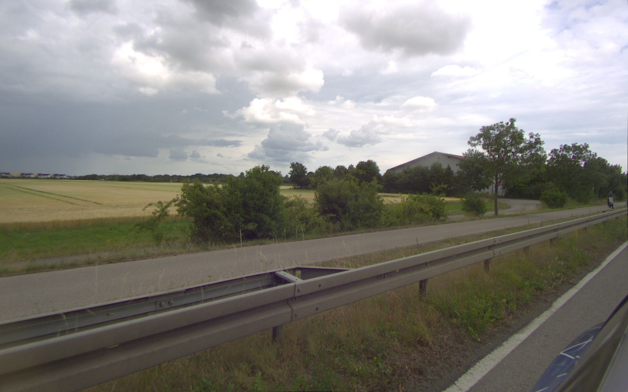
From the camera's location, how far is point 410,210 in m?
16.6

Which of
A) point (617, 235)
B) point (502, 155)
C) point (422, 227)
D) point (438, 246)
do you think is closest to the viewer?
point (438, 246)

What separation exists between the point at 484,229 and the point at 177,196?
37.8ft

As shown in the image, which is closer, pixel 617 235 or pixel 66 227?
pixel 617 235

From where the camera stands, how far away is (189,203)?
9278 mm

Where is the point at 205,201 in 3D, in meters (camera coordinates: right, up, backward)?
(-3.15, -0.27, -9.80)

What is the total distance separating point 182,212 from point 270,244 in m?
2.70

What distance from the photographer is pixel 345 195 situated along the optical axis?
12993 millimetres

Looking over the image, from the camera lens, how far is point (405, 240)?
9.83m

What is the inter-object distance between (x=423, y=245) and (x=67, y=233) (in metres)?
16.1

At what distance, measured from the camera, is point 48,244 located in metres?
13.2

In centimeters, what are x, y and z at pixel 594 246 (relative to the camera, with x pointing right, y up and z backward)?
(694, -127, -792)

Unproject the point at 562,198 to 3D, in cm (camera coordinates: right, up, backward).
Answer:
(2633, -58, -3388)

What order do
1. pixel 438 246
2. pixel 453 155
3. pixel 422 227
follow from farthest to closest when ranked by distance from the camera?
pixel 453 155, pixel 422 227, pixel 438 246

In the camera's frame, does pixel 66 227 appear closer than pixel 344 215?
No

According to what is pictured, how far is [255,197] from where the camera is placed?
33.4 feet

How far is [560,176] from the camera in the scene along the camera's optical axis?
5011 centimetres

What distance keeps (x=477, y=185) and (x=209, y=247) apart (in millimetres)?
60955

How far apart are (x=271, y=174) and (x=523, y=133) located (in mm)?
18920

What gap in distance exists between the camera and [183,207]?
371 inches

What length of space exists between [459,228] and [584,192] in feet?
143

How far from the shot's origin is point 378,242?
939cm

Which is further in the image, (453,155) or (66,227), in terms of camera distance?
(453,155)
